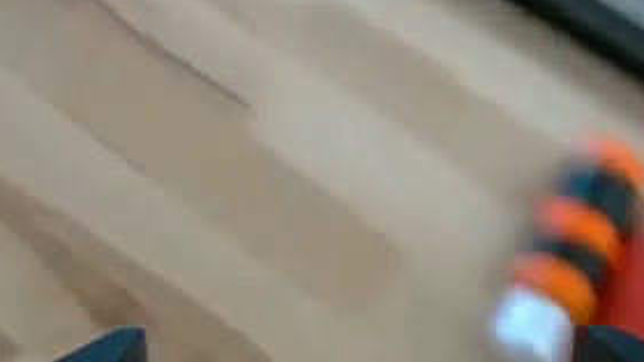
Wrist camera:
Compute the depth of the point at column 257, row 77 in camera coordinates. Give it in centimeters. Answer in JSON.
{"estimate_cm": 35.5}
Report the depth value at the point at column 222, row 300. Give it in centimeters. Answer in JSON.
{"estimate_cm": 30.7}
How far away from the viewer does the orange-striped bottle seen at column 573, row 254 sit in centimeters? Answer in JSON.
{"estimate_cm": 29.4}
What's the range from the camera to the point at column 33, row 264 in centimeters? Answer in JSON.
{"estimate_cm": 30.8}
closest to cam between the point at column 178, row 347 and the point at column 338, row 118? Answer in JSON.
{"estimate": "point at column 178, row 347"}
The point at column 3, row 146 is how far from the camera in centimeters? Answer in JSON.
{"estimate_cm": 33.0}
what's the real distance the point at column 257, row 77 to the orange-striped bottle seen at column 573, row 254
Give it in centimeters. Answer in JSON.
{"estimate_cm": 16.2}
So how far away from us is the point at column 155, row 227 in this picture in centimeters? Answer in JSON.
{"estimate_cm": 31.9}
